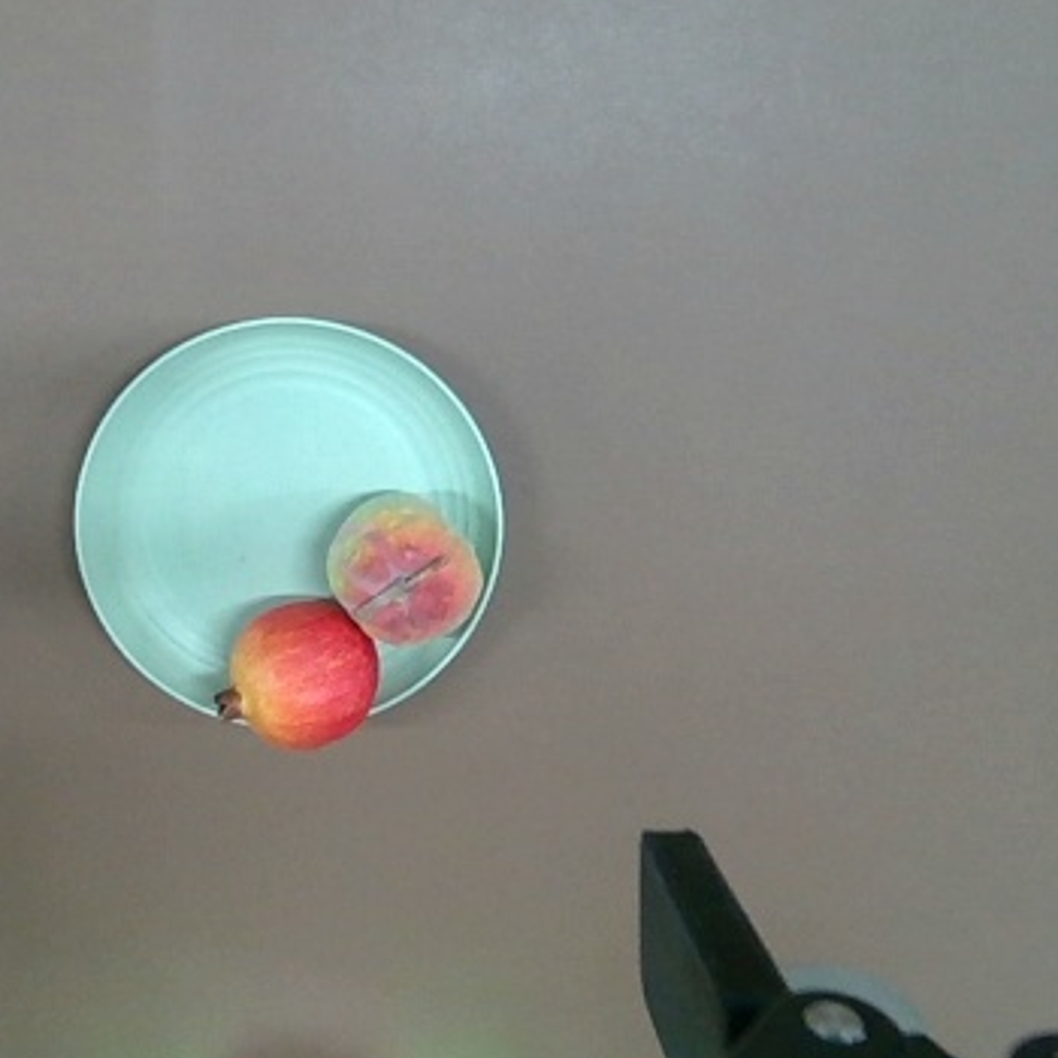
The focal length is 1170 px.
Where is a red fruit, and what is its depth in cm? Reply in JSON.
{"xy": [300, 690], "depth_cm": 59.7}
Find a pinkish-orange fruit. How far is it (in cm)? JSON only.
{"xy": [403, 569], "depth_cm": 58.6}
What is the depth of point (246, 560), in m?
0.635
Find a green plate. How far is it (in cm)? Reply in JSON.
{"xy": [228, 464], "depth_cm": 62.5}
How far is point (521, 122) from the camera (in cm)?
59.5
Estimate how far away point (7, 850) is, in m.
0.673
